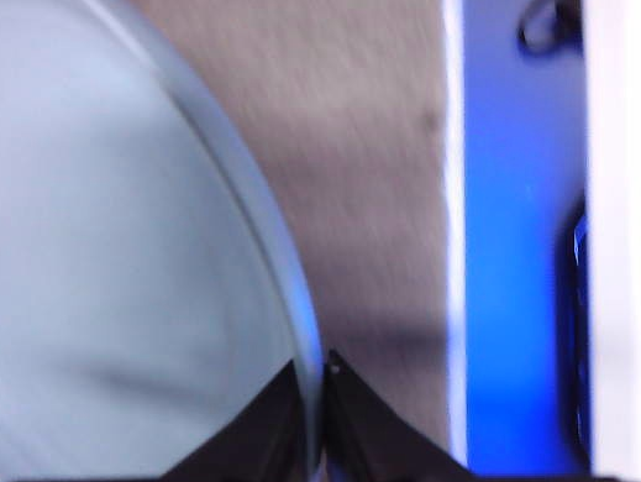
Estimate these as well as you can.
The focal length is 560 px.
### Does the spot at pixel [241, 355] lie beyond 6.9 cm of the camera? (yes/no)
Yes.

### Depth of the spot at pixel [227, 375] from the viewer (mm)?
150 mm.

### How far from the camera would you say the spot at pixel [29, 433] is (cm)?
19.5 cm.

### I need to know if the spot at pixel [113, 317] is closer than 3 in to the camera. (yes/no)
No.

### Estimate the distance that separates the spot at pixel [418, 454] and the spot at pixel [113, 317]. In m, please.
0.112 m.

